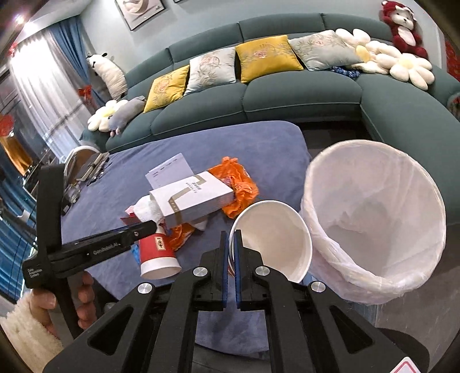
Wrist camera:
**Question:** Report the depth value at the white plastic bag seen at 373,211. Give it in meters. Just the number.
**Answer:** 0.29

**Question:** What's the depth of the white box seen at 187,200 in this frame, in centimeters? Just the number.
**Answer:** 32

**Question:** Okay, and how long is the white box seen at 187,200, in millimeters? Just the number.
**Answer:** 135

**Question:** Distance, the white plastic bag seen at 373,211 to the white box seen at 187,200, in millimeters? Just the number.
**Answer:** 386

